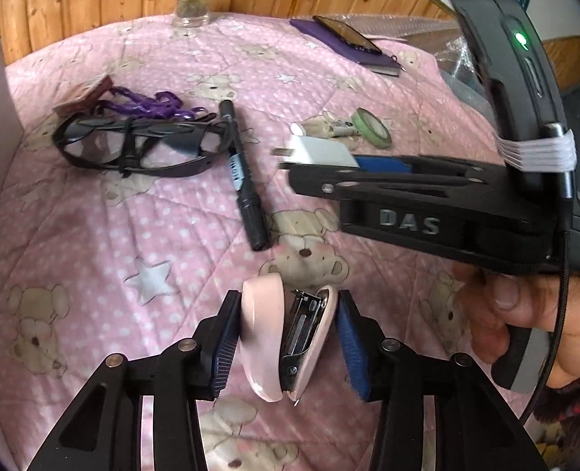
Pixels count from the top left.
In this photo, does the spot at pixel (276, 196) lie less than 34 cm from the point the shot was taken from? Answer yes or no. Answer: Yes.
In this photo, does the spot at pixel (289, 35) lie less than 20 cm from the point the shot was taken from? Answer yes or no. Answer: No.
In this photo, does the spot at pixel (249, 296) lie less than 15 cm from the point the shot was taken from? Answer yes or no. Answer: Yes.
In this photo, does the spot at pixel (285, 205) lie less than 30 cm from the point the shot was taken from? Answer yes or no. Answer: Yes.
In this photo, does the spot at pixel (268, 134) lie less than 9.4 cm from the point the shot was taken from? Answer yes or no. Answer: No.
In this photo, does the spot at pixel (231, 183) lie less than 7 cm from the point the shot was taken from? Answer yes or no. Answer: No.
